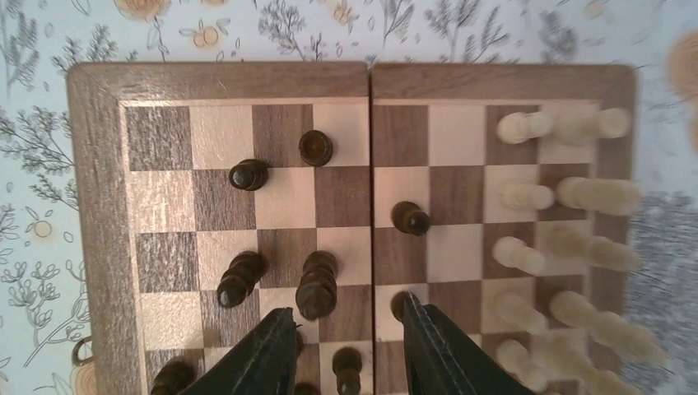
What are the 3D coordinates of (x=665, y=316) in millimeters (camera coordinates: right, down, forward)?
(206, 76, 229)

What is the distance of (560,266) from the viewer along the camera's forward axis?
193 millimetres

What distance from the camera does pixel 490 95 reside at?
0.592 feet

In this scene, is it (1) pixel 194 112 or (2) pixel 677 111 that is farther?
(2) pixel 677 111

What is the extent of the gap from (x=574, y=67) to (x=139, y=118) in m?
0.222

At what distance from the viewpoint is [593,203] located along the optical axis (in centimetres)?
16.7

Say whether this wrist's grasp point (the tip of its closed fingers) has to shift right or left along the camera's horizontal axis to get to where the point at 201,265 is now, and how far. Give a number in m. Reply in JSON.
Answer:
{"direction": "left", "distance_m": 0.077}

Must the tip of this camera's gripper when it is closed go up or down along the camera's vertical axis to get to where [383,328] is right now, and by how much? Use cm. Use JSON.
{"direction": "down", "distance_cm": 3.4}

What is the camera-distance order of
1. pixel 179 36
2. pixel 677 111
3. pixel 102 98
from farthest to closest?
pixel 677 111, pixel 179 36, pixel 102 98

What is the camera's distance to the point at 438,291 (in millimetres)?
188

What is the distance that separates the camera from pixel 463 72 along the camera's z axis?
0.585ft

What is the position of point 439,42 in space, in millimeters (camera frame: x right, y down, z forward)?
(51, -90, 201)

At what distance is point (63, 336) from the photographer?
0.200m

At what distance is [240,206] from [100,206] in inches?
2.68

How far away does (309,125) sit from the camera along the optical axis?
17.5 centimetres

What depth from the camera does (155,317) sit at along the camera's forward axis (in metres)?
0.179

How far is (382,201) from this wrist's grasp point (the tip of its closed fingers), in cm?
9.3

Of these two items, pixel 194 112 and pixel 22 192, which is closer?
pixel 194 112

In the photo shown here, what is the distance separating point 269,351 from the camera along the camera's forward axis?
0.070 m

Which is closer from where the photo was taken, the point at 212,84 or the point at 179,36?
the point at 212,84

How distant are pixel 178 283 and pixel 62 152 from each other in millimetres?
99

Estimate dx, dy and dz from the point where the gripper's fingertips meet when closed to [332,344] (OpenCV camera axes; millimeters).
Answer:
(-12, 42, 91)

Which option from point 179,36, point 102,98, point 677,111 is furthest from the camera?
point 677,111

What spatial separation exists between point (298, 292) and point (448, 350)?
0.080m

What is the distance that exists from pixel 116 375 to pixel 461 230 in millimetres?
195

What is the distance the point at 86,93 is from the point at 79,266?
9.7 cm

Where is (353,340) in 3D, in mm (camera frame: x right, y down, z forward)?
(2, 74, 187)
